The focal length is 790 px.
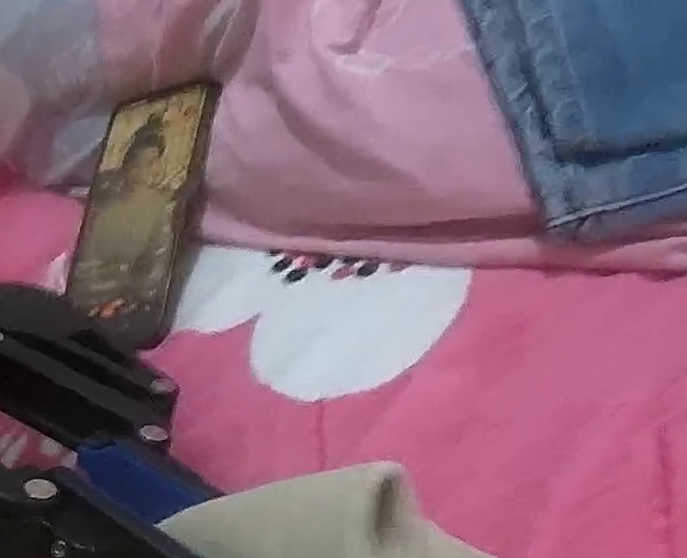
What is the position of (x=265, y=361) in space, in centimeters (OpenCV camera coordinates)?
(-3.3, 3.5, 33.7)

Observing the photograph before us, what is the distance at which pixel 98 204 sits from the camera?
0.448 m

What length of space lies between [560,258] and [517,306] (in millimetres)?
29

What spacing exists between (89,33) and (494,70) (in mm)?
258

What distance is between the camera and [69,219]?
502 mm

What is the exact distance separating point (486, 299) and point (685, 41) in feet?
0.459

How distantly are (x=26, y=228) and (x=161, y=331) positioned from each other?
7.67 inches

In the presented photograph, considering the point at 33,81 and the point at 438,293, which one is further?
the point at 33,81

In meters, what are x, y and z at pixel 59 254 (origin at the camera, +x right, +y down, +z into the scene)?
(-0.173, -0.020, 0.471)

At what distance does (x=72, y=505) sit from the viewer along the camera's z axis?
165mm

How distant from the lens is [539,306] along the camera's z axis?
0.316 m

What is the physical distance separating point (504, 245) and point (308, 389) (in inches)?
4.10

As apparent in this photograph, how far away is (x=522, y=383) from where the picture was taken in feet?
0.934

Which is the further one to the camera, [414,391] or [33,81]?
[33,81]

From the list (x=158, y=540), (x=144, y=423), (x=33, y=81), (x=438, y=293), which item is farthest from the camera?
(x=33, y=81)

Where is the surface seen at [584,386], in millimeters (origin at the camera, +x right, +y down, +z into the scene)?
(86, 36, 274)

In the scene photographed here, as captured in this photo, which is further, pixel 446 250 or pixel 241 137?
pixel 241 137

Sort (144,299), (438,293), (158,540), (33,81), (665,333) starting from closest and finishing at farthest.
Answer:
(158,540)
(665,333)
(438,293)
(144,299)
(33,81)

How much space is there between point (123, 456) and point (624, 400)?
169 mm

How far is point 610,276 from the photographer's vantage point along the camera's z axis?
0.318 metres

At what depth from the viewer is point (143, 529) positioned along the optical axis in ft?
0.530

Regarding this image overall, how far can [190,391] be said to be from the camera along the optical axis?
33.5 cm

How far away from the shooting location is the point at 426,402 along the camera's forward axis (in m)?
0.291
